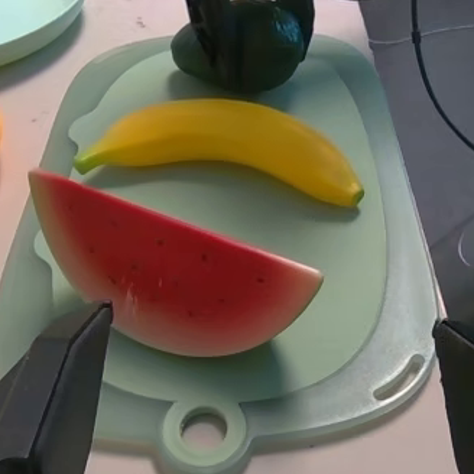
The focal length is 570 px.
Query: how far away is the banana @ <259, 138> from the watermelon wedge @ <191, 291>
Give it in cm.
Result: 13.1 centimetres
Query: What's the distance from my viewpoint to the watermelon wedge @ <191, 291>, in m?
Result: 0.217 metres
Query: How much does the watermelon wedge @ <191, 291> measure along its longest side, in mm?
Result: 106 millimetres
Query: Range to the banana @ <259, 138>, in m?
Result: 0.312 metres
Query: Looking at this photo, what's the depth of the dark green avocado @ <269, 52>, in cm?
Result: 34.5 centimetres
